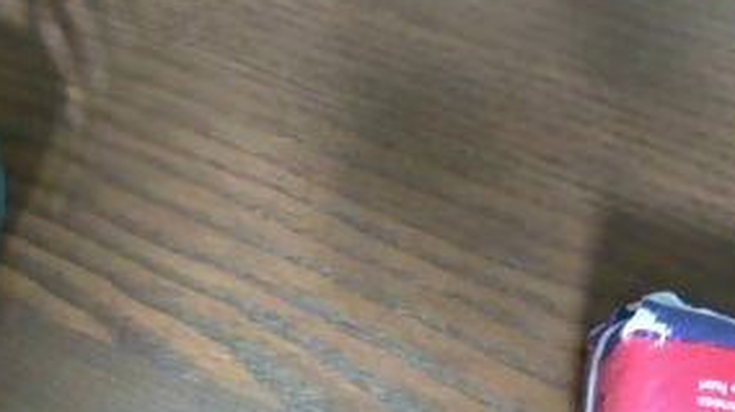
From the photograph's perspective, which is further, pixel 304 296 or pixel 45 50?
pixel 45 50

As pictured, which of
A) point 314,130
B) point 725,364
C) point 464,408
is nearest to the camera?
point 725,364

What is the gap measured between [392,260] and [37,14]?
16.3 cm

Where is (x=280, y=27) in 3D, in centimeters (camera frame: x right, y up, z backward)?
(-3.2, 6.5, -30.5)

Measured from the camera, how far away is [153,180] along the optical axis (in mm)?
292

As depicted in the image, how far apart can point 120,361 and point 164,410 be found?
0.022 m

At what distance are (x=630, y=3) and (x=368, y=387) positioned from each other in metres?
0.162

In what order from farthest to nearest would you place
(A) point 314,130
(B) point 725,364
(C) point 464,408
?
(A) point 314,130 → (C) point 464,408 → (B) point 725,364

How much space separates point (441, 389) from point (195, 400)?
81 mm

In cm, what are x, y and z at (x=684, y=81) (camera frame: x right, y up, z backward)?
(10.8, 4.3, -29.9)

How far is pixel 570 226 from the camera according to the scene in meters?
0.288

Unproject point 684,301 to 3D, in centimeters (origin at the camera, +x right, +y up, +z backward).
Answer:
(10.1, -3.1, -28.3)

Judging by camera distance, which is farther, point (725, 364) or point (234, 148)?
point (234, 148)

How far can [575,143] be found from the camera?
295mm

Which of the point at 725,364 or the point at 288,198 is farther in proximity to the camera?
the point at 288,198

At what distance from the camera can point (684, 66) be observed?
30.0cm

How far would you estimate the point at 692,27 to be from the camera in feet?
0.996

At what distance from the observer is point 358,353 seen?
0.916 ft

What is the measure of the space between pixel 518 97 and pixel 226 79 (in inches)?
4.08

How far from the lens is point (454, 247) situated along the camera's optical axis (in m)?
0.287

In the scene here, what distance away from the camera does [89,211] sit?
29.0 cm

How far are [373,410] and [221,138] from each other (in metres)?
0.107

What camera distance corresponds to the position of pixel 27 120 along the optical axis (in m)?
0.298
